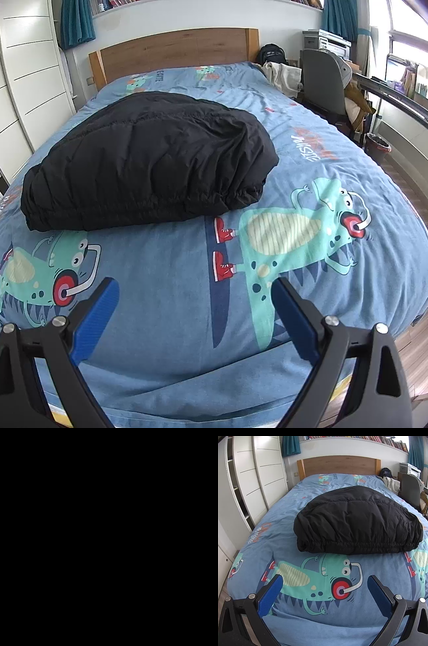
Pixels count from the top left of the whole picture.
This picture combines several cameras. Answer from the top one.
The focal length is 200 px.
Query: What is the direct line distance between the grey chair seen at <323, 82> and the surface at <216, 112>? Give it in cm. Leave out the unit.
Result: 137.3
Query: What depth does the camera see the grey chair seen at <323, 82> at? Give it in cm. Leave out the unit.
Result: 113.0
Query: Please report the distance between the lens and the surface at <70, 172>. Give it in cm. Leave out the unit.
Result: 30.7
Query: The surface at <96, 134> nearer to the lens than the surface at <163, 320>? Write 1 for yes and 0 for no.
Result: 0
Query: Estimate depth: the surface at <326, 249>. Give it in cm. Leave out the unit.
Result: 32.6
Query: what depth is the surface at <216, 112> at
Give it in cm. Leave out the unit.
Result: 38.5
